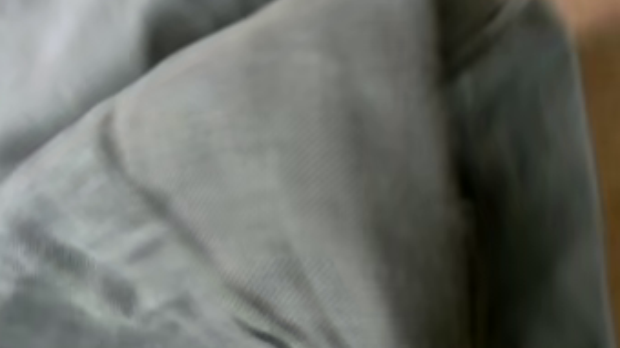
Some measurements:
Operator: Find the depth of point (236, 215).
Robot: 10.8 cm
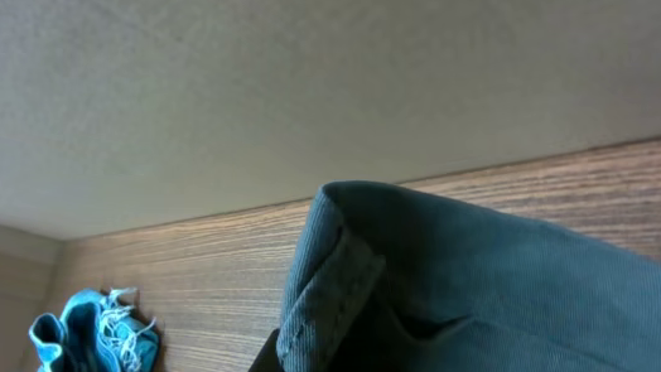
Operator: Find the depth of point (145, 189).
Robot: 30.7 cm
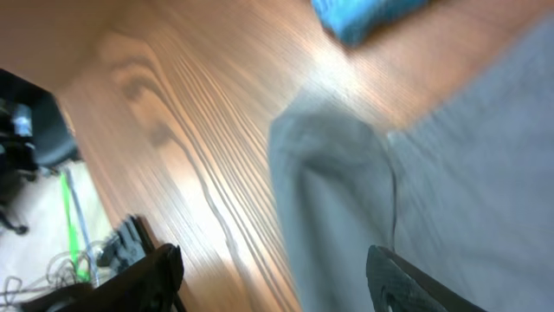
Operator: Find the depth of point (143, 98).
Robot: 49.5 cm
